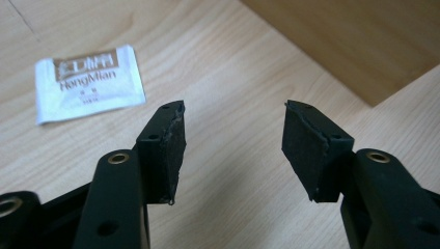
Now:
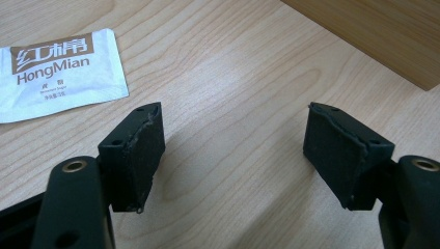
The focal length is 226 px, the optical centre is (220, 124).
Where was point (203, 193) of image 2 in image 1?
[201, 177]
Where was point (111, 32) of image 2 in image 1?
[131, 49]
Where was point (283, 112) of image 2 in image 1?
[262, 120]
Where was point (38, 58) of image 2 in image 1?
[76, 69]
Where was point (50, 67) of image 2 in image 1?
[85, 78]
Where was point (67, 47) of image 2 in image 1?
[98, 61]
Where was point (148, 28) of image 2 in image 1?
[160, 45]
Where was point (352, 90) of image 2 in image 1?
[316, 105]
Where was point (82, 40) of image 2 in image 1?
[109, 56]
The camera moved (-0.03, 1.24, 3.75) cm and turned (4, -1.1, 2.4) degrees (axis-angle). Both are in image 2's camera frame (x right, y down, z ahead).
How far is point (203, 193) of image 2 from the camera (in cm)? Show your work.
Match in image 1: (201, 177)
Lens distortion: small
Corrected for the turn = (201, 177) rotated by (-4, 1.1, -2.4) degrees = (208, 195)
Shift in x = 208 - 203 = 5 px, too small to triangulate
Depth by eye: about 9.5 cm
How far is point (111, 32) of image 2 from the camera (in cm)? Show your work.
Match in image 1: (131, 49)
Lens distortion: small
Corrected for the turn = (131, 49) rotated by (-4, 1.1, -2.4) degrees = (135, 70)
Shift in y = 70 - 32 = 38 px
Pixels from centre = 70 - 124 = -54 px
Depth = (focal length * move down - pixels from centre * move ahead) / shift = (226 * 1.24 - (-54) * 3.75) / 38 = (280.24 - (-202.5)) / 38 = 482.74 / 38 = 12.7 cm
